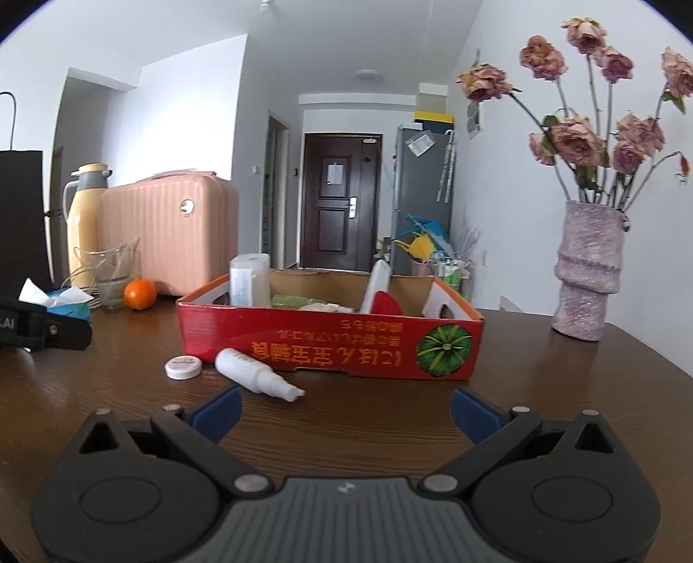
In this image, the depth of the small round white tin seen at <183, 367> is roughly 30.6 centimetres.
The white spray bottle seen at <256, 373> sits 28.3 centimetres from the camera.
The camera depth at the red cardboard box seen at <329, 342> is 32.3 centimetres.
The wooden table seen at <563, 390> is at a depth of 30.9 centimetres.
The camera is separated from the spot at <82, 201> by 53.0 centimetres.
